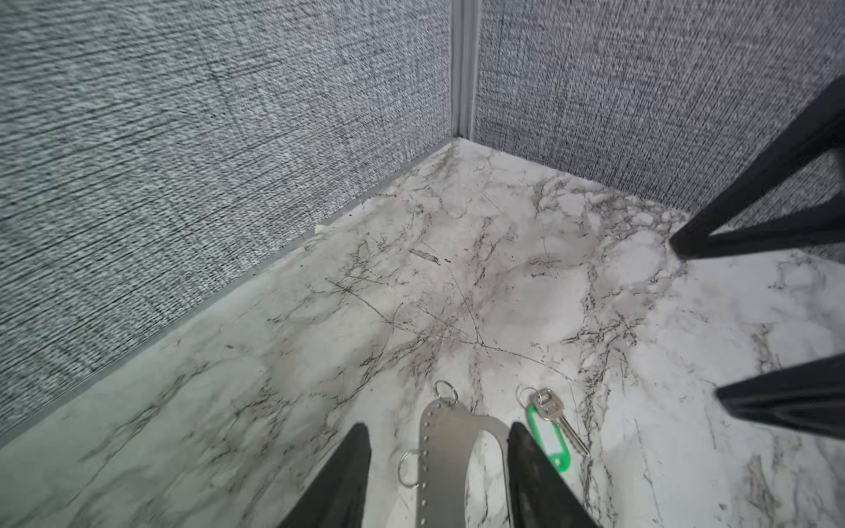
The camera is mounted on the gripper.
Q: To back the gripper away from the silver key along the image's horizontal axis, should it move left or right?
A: Left.
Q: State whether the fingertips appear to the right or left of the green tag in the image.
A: Left.
